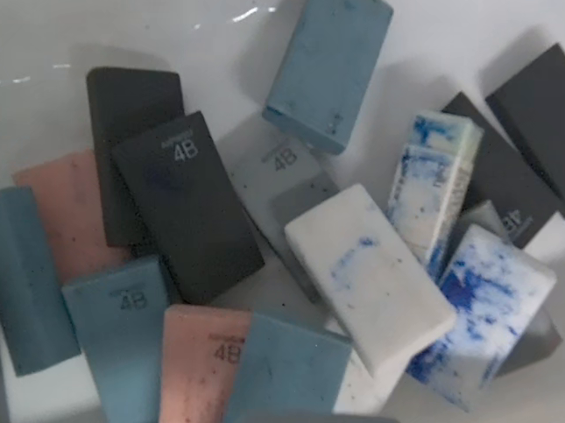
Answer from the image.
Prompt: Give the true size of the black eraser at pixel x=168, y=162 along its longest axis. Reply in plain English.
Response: Maybe 1.7in.

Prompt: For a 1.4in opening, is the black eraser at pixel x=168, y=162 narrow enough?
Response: Yep

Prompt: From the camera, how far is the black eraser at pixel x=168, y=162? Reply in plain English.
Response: Maybe 5.9in.

